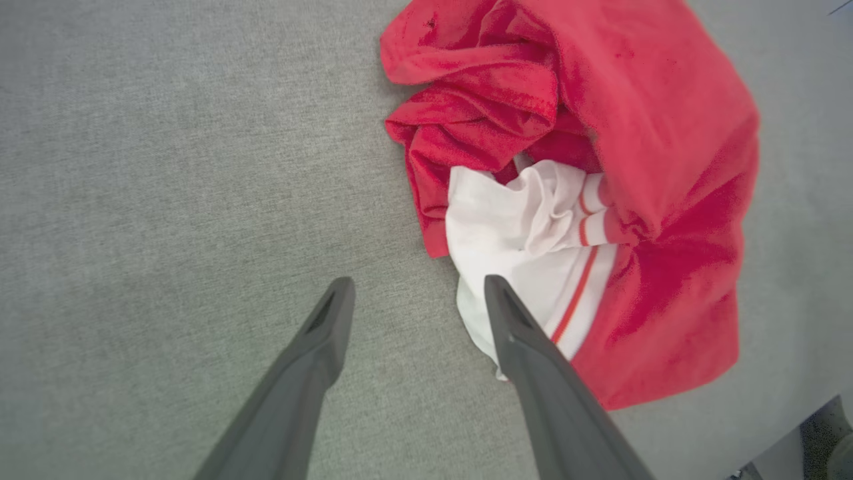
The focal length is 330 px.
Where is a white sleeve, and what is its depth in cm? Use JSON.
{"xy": [506, 226], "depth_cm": 15.3}
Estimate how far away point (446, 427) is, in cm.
17.1
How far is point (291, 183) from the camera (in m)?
0.171
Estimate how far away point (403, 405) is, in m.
0.167
